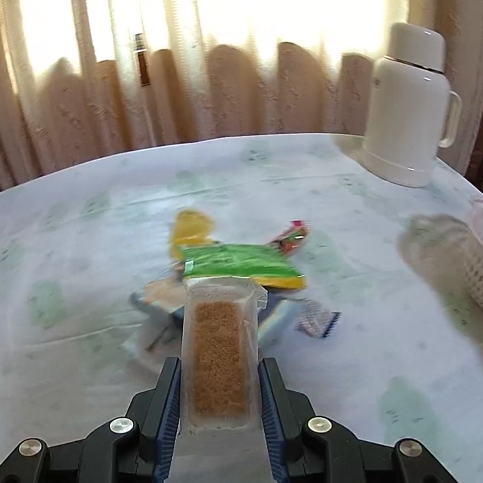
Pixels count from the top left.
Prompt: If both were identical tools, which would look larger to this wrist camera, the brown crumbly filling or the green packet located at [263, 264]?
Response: the brown crumbly filling

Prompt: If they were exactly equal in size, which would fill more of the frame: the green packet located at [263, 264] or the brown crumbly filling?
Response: the brown crumbly filling

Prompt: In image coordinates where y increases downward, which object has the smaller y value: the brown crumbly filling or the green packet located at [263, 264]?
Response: the green packet

